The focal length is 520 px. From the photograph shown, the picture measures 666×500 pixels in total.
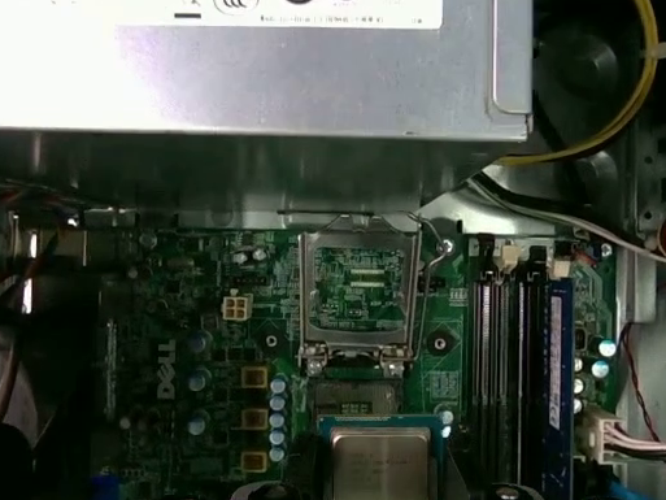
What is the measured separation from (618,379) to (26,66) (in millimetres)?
252

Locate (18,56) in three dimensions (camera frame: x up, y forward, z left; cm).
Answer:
(3.3, 9.0, 5.4)

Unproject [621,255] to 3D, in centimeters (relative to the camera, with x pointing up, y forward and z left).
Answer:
(-0.2, 23.2, -13.3)

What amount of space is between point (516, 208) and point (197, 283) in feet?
0.474

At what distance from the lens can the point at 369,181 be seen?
0.455ft

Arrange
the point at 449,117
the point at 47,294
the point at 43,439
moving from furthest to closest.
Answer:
the point at 47,294 > the point at 43,439 > the point at 449,117

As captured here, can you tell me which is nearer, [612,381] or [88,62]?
[88,62]

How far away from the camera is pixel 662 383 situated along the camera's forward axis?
0.240 meters

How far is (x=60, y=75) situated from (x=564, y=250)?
8.05 inches

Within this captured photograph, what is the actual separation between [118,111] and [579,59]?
0.225 metres

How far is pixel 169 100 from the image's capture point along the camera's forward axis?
8.9 centimetres

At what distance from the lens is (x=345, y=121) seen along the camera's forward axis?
0.089 meters

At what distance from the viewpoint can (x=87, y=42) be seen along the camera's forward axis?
90mm

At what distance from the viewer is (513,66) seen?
3.47 inches

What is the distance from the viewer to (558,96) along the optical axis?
0.787ft

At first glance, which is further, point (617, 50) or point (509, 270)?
point (617, 50)

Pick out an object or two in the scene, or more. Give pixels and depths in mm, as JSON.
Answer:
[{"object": "cpu", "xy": [382, 478], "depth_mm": 149}, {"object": "green circuit board", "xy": [169, 309], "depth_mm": 230}]

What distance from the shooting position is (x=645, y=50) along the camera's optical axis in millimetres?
165
